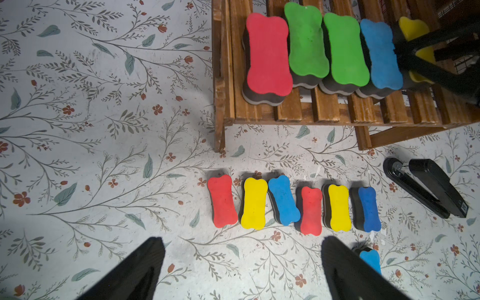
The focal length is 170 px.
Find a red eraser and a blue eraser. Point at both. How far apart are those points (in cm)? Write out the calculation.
Red eraser: at (225, 216), depth ≈ 24.8 cm
Blue eraser: at (287, 213), depth ≈ 26.6 cm
Gap in the image plane ≈ 9.6 cm
Depth gap = 26.6 - 24.8 = 1.8 cm
Straight-line distance = √(gap in the image plane² + depth gap²) = √(9.6² + 1.8²) = 9.8 cm
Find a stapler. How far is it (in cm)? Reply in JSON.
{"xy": [437, 178], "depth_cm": 28.1}
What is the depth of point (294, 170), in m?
0.30
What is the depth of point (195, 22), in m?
0.33
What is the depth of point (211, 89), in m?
0.30
